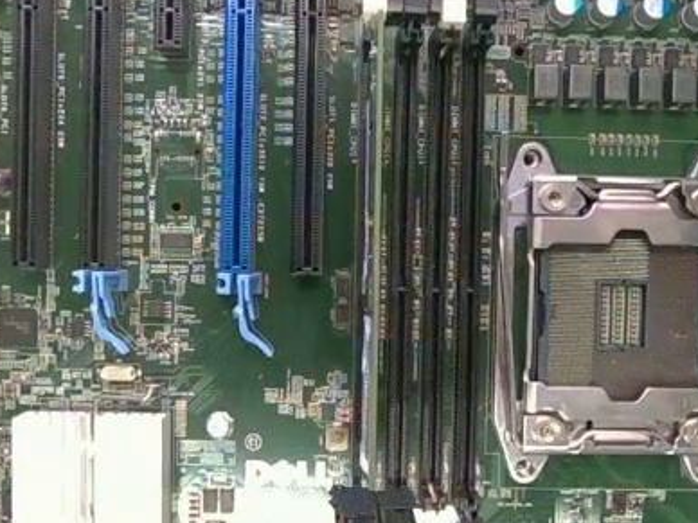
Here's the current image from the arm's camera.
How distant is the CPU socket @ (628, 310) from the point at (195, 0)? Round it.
6 inches.

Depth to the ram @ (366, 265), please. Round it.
8 inches.

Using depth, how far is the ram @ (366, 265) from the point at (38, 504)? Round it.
5 inches.

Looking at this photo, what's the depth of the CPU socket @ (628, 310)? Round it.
9 inches.

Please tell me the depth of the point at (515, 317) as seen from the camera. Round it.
8 inches.

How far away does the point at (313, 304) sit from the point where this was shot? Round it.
9 inches.

